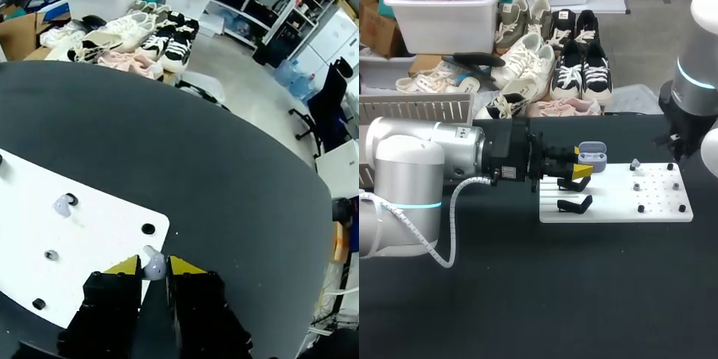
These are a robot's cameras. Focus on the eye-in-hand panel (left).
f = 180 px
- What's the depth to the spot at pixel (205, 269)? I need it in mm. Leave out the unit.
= 179
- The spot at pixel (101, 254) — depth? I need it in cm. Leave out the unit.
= 14.5
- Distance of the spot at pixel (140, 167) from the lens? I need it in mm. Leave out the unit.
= 192
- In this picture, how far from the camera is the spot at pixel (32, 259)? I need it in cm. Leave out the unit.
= 11.8
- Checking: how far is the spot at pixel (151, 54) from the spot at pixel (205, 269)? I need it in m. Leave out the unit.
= 0.714
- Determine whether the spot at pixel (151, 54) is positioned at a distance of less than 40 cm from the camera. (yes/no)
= No
